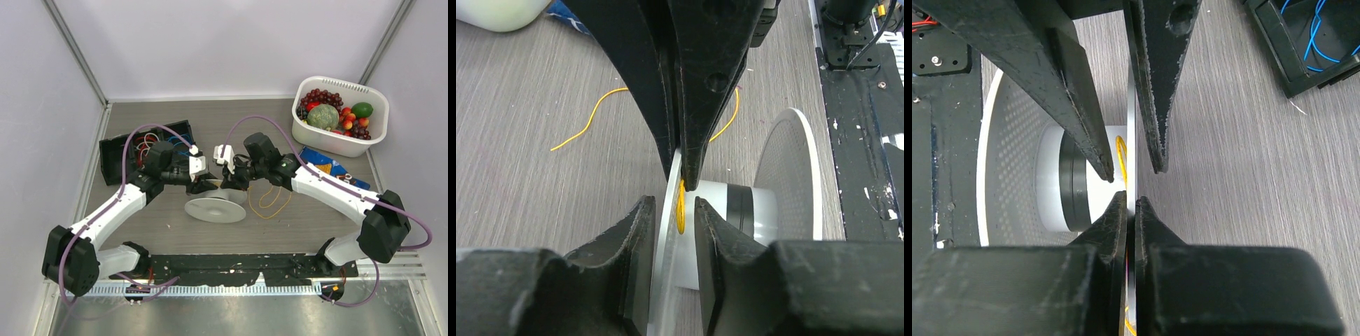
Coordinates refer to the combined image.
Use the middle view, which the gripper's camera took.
The spot at (x=552, y=57) is how far from the spot at (x=471, y=182)? Answer in centimeters. Just the number.
21.5
In terms of distance from the camera, by what margin does the spot at (x=552, y=57) exceed the spot at (x=500, y=154)? Answer in centimeters. Just the number.
5.9
Which is closer: the spot at (x=691, y=34), the spot at (x=613, y=140)?
spot at (x=691, y=34)
